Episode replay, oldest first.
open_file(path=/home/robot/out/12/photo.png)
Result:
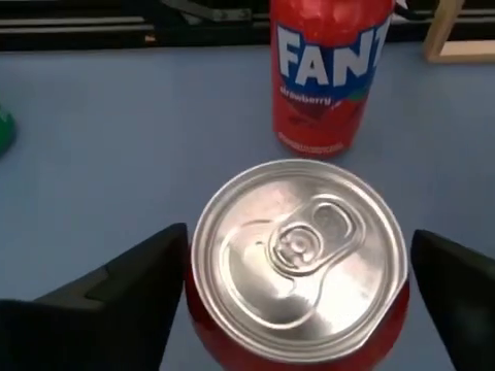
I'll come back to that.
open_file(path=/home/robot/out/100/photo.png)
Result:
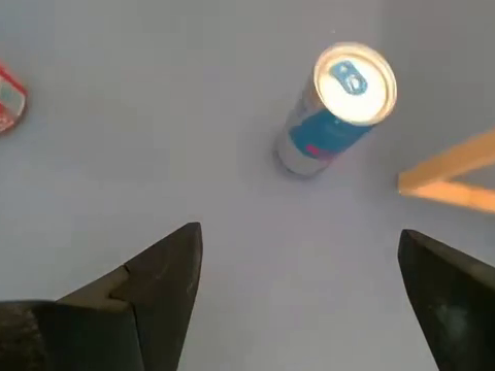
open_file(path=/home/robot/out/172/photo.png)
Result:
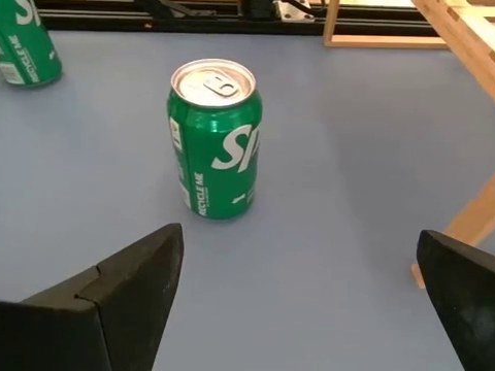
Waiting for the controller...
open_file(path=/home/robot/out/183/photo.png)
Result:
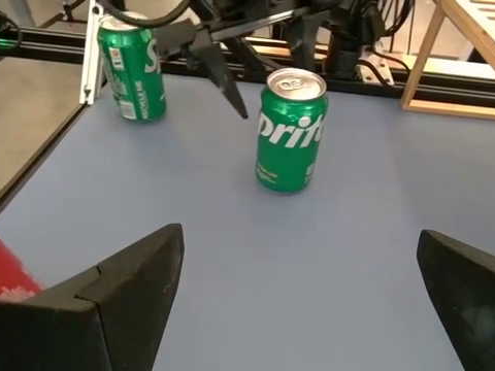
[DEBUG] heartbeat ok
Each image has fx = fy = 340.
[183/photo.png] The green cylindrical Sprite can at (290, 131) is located 0.218 meters from the end effector's fingertips.
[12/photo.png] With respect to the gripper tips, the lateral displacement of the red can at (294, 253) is 0.005 meters to the left.
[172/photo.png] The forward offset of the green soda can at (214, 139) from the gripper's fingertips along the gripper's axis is 0.119 meters.
